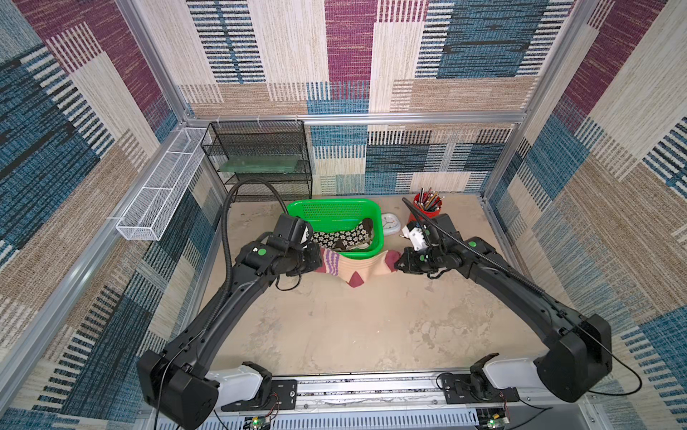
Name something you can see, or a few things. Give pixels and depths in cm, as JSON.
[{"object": "green glass plate", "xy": [284, 163], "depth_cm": 108.6}, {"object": "black wire mesh shelf", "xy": [258, 158], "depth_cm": 108.5}]
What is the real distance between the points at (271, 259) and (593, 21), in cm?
102.2
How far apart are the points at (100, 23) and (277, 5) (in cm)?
41.5
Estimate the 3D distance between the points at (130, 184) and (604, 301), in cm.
128.0
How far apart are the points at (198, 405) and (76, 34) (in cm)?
77.8
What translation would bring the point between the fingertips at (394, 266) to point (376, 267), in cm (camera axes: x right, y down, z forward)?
-5.3, 0.6, 1.7
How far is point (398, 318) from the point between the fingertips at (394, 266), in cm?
19.7
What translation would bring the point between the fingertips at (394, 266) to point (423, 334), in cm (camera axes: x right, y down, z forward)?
10.0, 22.2, 5.2
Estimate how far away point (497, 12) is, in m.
0.735
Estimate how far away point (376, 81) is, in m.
0.877
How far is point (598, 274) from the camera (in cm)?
72.2
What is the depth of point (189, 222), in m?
0.987
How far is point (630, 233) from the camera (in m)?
0.633
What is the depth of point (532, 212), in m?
0.971
